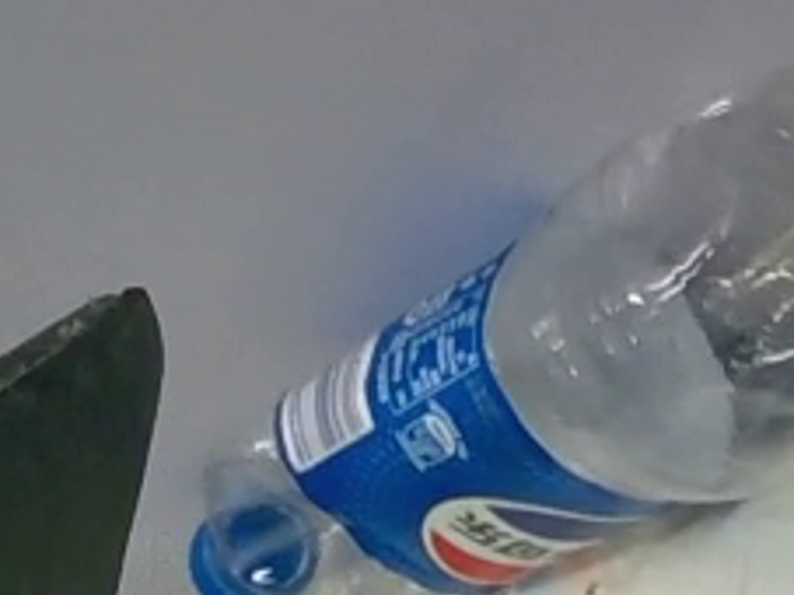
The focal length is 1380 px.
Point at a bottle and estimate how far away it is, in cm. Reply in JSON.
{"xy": [634, 365], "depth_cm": 22.9}
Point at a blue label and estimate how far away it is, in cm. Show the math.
Location: (410, 446)
Edges: (380, 336), (530, 572)
Span in pixels = sqrt((530 - 380)^2 + (572 - 336)^2) = 280 px
Real span ≈ 5.8 cm
Depth = focal length * real span / span in pixels = 1380 * 5.8 / 280 = 28.6 cm
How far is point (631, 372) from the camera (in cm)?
22.9
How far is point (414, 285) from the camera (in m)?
0.294
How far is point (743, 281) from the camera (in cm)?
22.4
